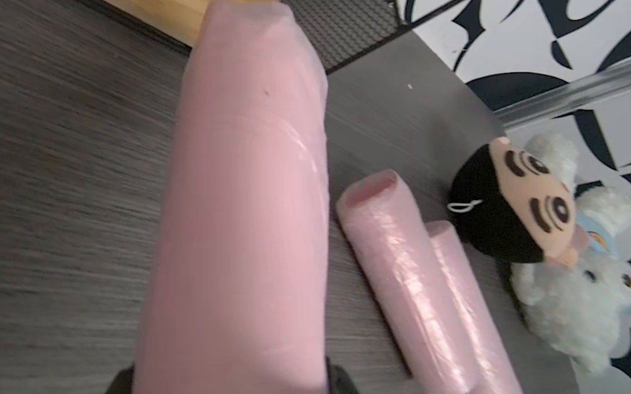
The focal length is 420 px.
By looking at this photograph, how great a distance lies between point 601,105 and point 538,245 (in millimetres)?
519

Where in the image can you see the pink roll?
[240,282]

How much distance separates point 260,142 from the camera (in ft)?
0.30

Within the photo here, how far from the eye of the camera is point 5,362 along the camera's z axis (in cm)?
12.6

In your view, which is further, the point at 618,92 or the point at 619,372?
the point at 618,92

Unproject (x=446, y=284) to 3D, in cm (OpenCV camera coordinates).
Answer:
(8.4, 5.4, 32.2)

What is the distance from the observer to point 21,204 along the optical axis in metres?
0.14

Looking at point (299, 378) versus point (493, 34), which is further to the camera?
point (493, 34)

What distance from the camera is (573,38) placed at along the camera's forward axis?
0.75 metres

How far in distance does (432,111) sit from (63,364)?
1.655ft

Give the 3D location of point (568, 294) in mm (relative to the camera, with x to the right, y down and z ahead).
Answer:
(272, 98, 563)

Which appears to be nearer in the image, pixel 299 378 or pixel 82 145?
pixel 299 378

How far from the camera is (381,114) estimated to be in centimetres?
43.4

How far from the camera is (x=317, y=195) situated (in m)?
0.10

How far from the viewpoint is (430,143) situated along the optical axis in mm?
522

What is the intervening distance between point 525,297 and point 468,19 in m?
0.36

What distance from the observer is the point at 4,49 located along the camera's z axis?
14.3 cm

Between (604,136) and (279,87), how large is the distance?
892mm
